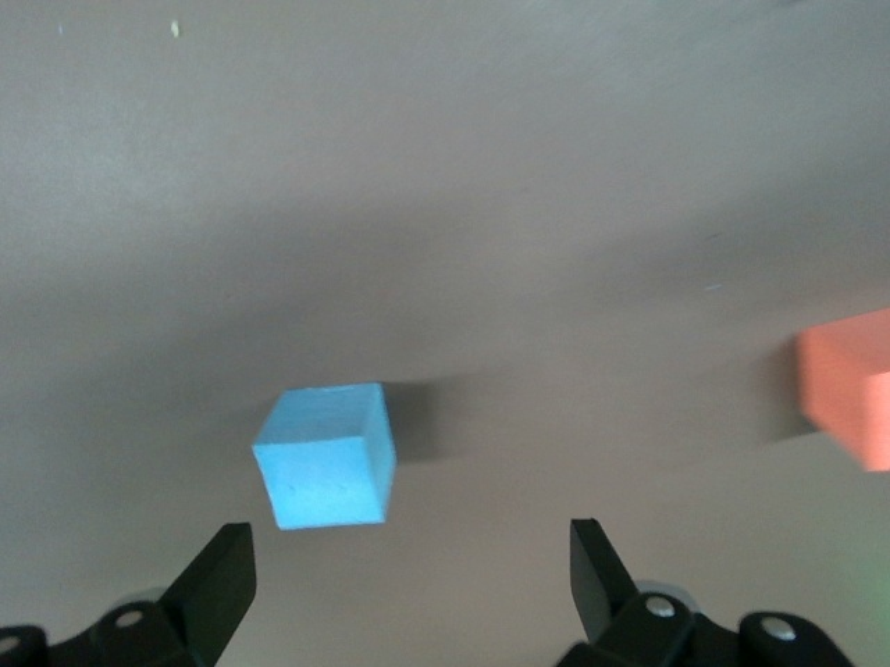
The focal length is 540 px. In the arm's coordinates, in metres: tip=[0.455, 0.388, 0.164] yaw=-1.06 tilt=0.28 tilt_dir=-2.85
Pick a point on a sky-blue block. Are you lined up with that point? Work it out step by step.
Sky-blue block: pixel (323, 448)
Spot straight below the gripper: (444, 329)
Error right in the picture ≈ -0.059 m
Error up in the picture ≈ -0.040 m
Picture right, in the arm's axes = (cos(yaw), sin(yaw)) = (cos(-1.06), sin(-1.06)) = (0.489, -0.872)
Picture up, in the arm's axes = (-sin(yaw), cos(yaw)) = (0.872, 0.489)
Move = error right × picture right + error up × picture up = -0.059 × (0.489, -0.872) + (-0.040) × (0.872, 0.489) = (-0.064, 0.032) m
New position = tip + move = (0.455, 0.388) + (-0.064, 0.032) = (0.391, 0.420) m
Distance to move = √((-0.064)² + 0.032²) = 0.072 m
Lined up (within 0.02 m)? 0.072 ≥ 0.02, so no
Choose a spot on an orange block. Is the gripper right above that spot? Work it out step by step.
Orange block: pixel (844, 353)
Spot straight below the gripper: (444, 329)
Error right in the picture ≈ 0.217 m
Error up in the picture ≈ -0.004 m
Picture right, in the arm's axes = (cos(yaw), sin(yaw)) = (cos(-1.06), sin(-1.06)) = (0.489, -0.872)
Picture up, in the arm's axes = (-sin(yaw), cos(yaw)) = (0.872, 0.489)
Move = error right × picture right + error up × picture up = 0.217 × (0.489, -0.872) + (-0.004) × (0.872, 0.489) = (0.103, -0.191) m
New position = tip + move = (0.455, 0.388) + (0.103, -0.191) = (0.558, 0.197) m
Distance to move = √(0.103² + (-0.191)²) = 0.217 m
Lined up (within 0.02 m)? 0.217 ≥ 0.02, so no
